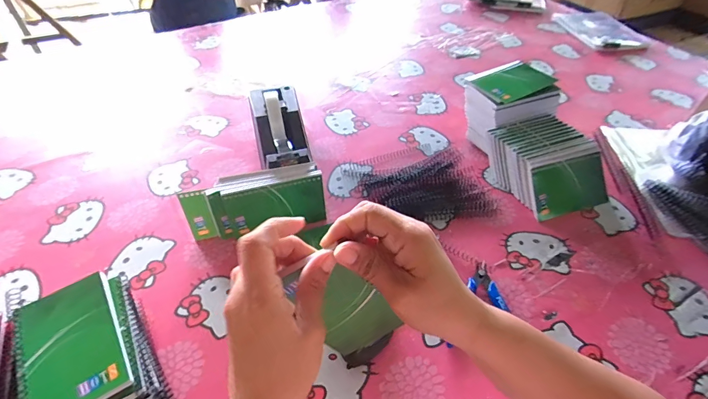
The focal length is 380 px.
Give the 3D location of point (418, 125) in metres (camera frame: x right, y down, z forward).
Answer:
(0.121, -0.138, 0.711)

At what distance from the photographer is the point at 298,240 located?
268 mm

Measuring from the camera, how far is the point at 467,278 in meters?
0.486

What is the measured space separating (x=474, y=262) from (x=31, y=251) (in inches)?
23.19

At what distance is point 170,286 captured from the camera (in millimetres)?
472

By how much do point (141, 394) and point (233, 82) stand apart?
0.643m

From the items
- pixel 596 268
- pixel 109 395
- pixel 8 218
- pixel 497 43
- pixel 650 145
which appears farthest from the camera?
pixel 497 43

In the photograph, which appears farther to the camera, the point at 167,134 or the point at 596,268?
the point at 167,134

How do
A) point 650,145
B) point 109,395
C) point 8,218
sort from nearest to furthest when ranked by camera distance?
point 109,395 < point 8,218 < point 650,145

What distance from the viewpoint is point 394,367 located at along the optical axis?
0.409 meters

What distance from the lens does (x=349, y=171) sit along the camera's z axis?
24.26 inches

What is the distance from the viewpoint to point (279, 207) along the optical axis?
0.509 meters

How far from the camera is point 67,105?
770 mm

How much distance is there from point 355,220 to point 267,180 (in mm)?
266

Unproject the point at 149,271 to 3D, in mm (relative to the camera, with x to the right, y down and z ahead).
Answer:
(-265, 93, 489)

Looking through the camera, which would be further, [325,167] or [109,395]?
[325,167]

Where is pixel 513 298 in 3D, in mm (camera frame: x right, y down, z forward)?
(198, 122, 467)

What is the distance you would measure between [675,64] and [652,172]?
1.793 feet

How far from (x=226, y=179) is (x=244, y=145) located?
18.4 centimetres

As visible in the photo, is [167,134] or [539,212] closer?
[539,212]

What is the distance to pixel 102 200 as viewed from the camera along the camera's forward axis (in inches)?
22.61

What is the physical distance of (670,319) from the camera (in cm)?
45.0

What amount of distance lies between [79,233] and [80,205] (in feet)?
0.190
